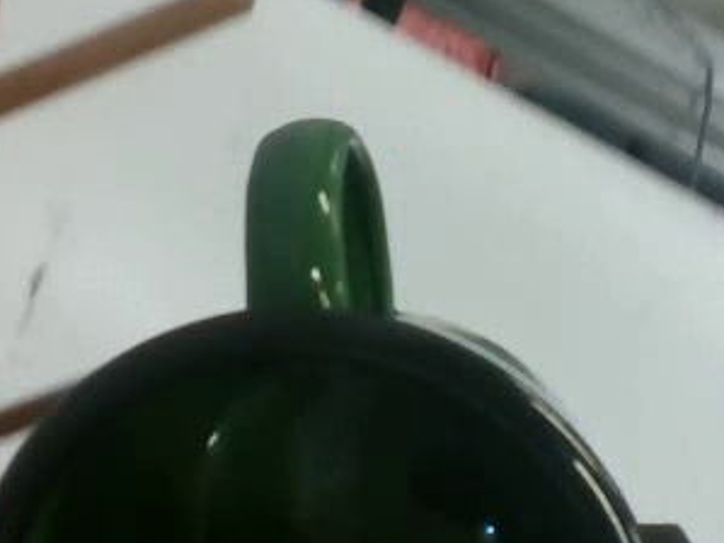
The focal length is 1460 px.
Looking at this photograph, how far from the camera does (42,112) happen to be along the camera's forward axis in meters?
0.70

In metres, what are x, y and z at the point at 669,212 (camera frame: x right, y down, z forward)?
(0.166, -0.032, 0.795)

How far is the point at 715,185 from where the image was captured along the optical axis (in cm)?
102.4

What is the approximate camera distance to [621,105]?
100.5cm

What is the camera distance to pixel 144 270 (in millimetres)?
656

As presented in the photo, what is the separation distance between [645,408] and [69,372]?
0.27m

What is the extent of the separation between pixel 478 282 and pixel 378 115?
0.384ft

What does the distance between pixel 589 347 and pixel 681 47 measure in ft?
1.14

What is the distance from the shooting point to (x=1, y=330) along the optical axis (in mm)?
611

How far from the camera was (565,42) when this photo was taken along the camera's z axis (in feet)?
3.26

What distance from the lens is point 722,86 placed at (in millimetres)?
973

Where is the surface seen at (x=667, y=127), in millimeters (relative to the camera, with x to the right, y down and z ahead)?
(207, -98, 999)

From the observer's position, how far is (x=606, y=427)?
0.68m

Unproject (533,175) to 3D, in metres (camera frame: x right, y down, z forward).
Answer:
(0.092, -0.051, 0.782)

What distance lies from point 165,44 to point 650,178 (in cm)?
54.4

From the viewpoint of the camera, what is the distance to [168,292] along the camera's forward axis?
651 millimetres

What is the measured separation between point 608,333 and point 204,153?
0.712ft

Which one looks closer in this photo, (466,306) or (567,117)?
(466,306)

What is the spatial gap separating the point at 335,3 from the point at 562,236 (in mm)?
191
